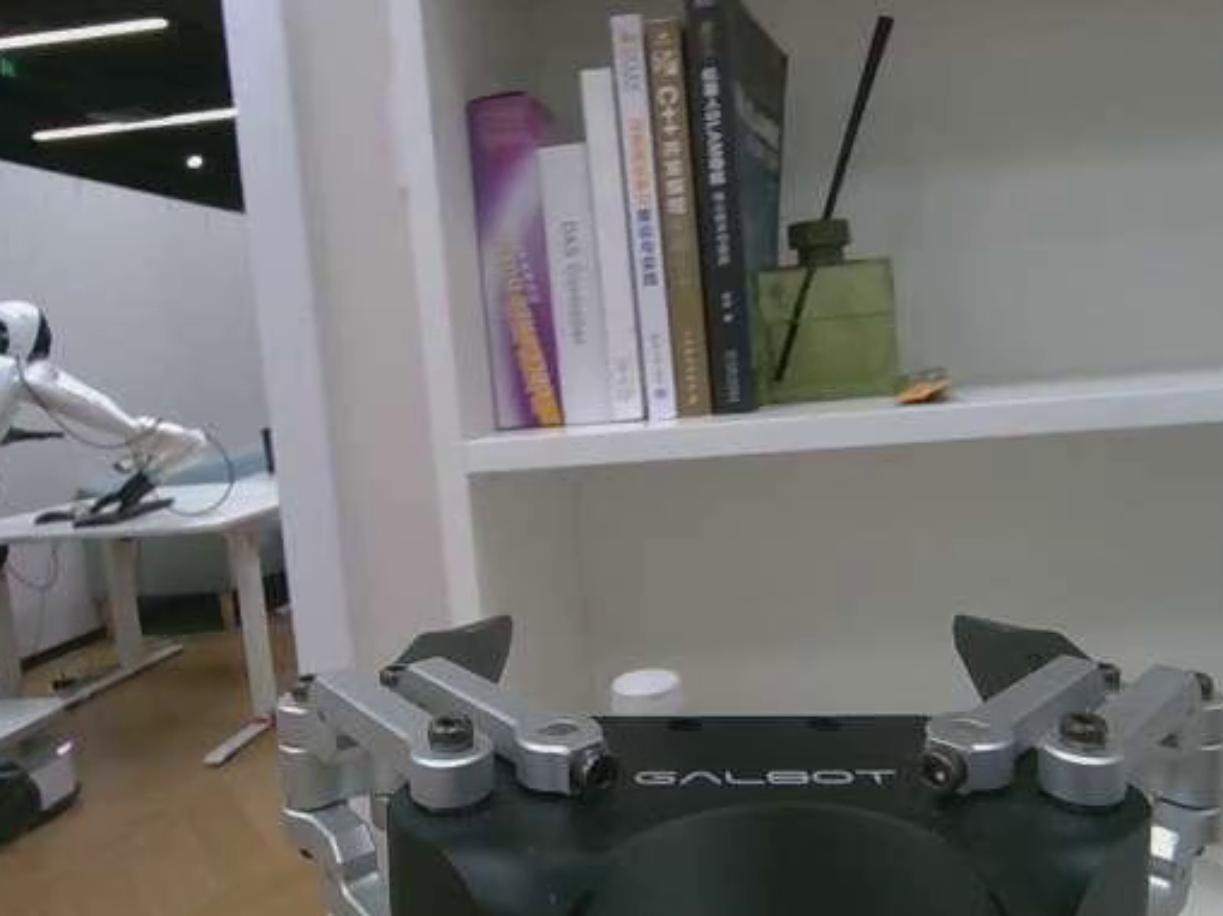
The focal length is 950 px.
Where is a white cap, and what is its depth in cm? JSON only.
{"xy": [647, 686], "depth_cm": 52.8}
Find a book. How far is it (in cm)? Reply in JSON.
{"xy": [736, 191], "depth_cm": 55.6}
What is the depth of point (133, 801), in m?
2.615
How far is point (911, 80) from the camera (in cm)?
71.5
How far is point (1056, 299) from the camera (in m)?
0.716
